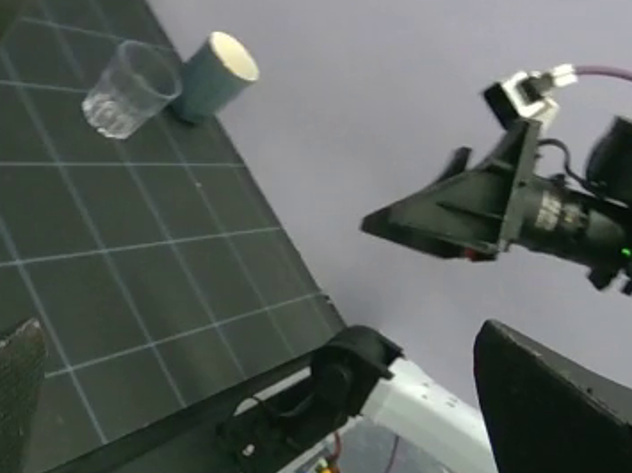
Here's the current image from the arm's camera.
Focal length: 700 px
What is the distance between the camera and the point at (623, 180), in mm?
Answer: 533
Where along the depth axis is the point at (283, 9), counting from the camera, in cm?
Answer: 106.2
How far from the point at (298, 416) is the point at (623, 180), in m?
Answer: 0.374
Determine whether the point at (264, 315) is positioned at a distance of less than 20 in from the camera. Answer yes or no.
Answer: no
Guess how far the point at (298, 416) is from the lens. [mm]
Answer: 703
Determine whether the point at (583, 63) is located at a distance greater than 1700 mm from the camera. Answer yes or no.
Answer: no
